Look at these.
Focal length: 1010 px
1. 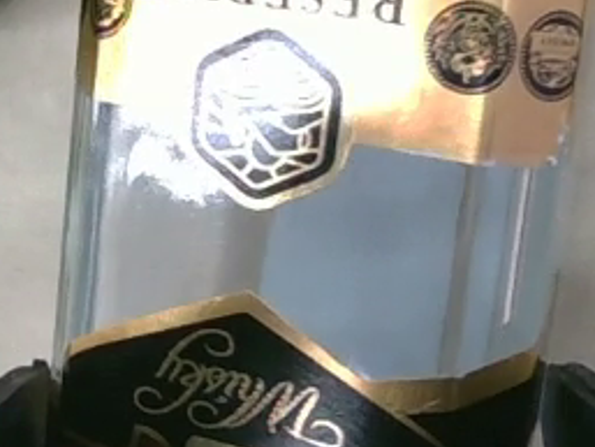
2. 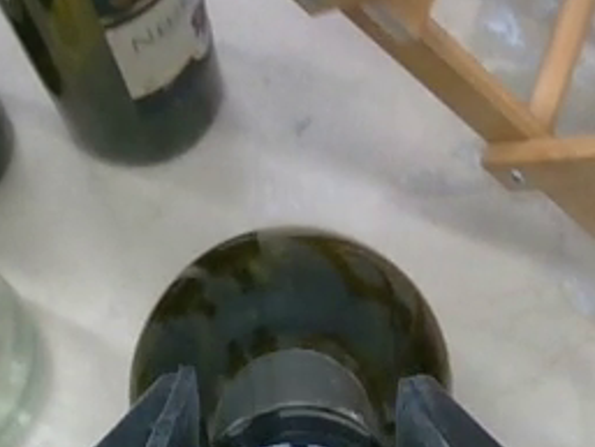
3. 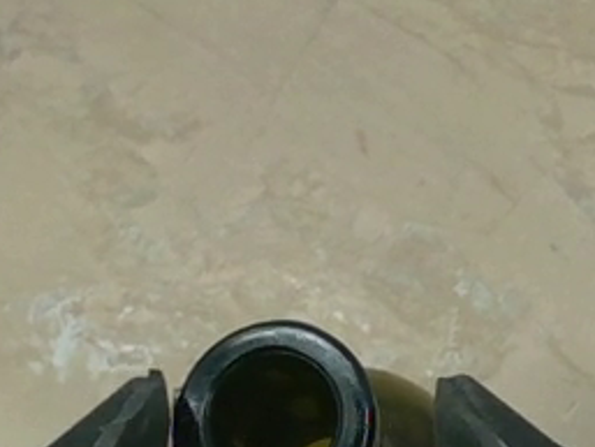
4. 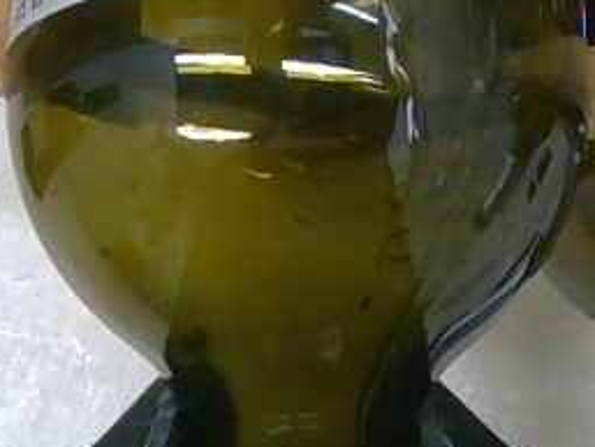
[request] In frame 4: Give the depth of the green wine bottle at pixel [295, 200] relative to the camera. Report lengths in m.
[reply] 0.100 meters
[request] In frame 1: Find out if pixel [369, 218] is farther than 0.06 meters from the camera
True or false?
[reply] true
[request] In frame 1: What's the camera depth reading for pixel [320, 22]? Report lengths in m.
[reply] 0.104 meters
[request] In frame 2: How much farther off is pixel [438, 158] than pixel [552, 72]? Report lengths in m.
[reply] 0.090 meters
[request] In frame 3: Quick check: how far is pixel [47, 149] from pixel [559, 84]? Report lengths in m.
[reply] 0.261 meters
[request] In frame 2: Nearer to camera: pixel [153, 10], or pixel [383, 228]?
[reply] pixel [153, 10]
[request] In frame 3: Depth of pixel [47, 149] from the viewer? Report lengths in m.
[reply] 0.516 meters
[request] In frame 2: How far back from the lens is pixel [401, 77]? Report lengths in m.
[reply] 0.465 meters
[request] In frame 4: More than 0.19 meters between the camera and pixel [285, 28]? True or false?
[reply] false
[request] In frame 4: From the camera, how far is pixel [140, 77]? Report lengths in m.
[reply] 0.101 meters
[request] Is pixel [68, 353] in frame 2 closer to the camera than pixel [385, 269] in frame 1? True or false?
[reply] false
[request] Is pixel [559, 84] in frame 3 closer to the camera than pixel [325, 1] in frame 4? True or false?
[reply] false
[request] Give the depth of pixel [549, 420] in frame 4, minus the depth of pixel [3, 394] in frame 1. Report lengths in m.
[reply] 0.144 meters
